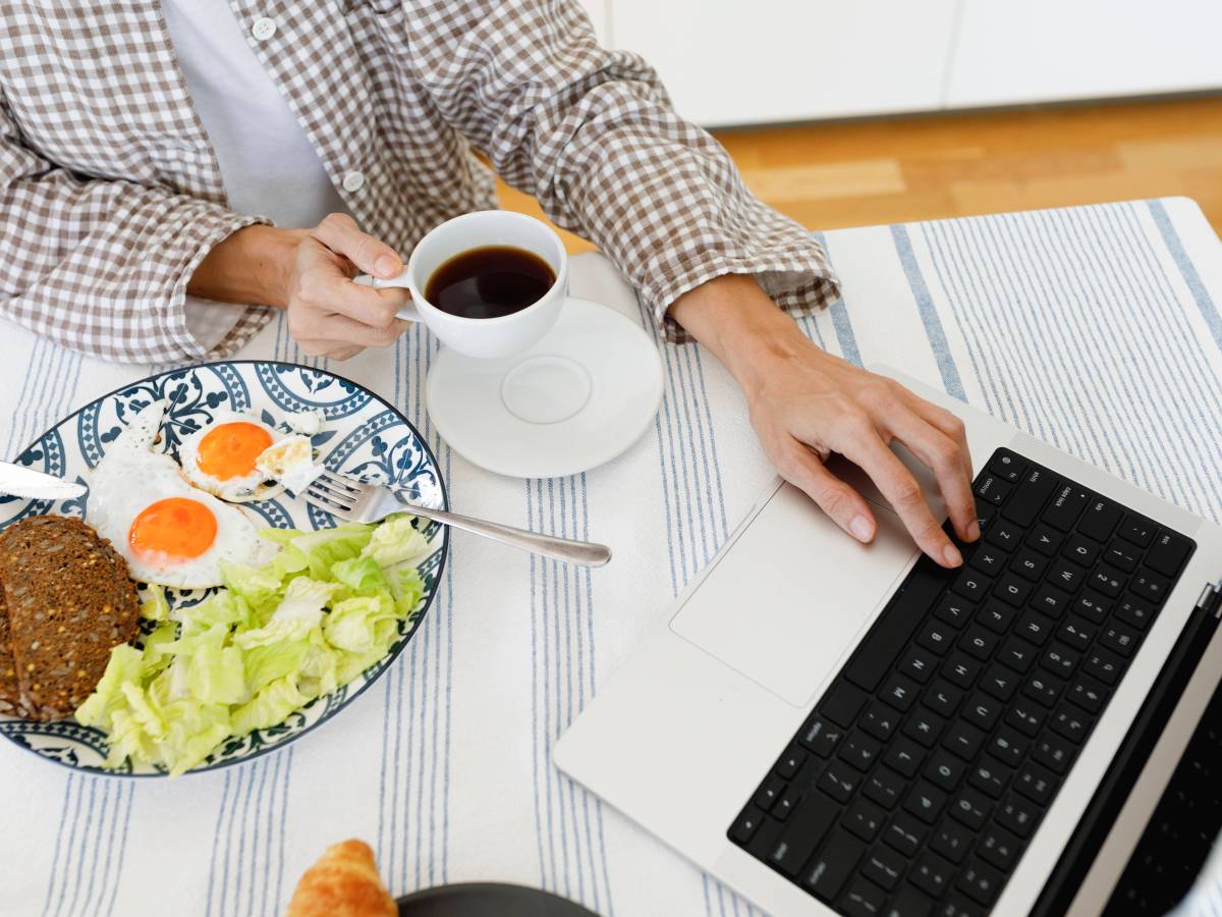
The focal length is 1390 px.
**Question:** longest dimension the white saucer
[cm]
**Answer:** 14.6 cm

**Question:** The white coffee cup at (468, 239) — how wide is it in reality in cm?
**Answer:** 8.8 cm

**Question:** Which is bigger, really: the white coffee cup at (468, 239) or the black keyboard key at (896, 625)?
**Answer:** the white coffee cup

**Question:** For the white saucer and the green salad, which is farther from the camera?
**Answer:** the white saucer

**Question:** Tell me the distance between the fried egg at (166, 514) and the metal fork at (390, 500). [cm]
**Answer:** 13.4 cm

**Question:** Report the longest visible dimension of the metal fork. [cm]
**Answer:** 18.4 cm

